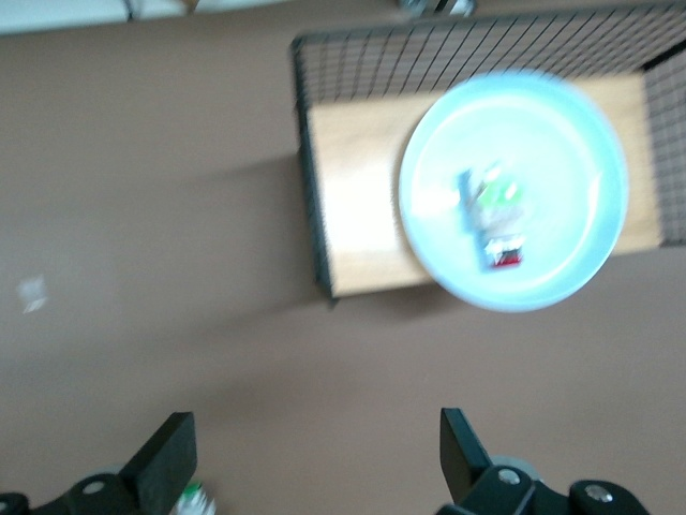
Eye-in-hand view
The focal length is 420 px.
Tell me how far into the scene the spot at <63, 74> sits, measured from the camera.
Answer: approximately 456 mm
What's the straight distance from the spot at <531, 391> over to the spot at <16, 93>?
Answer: approximately 686 mm
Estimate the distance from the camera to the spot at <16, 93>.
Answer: approximately 452 mm
